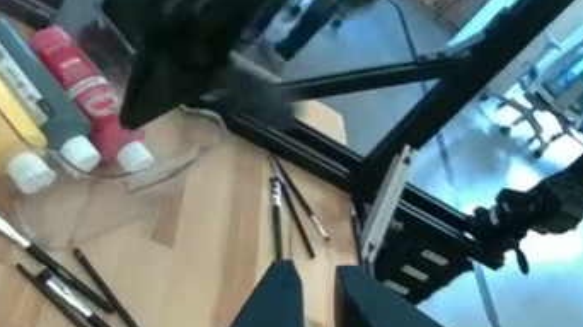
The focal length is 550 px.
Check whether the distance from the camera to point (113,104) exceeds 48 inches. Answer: No
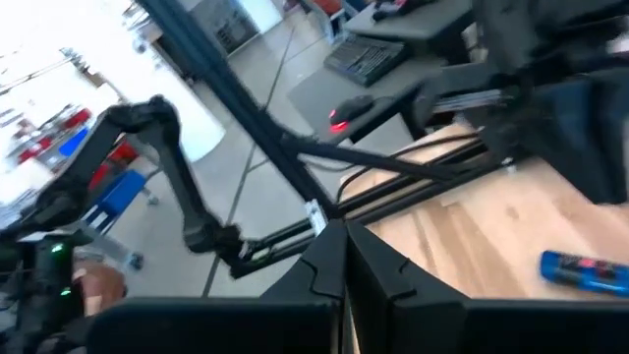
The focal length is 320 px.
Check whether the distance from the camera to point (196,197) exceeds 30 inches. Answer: No
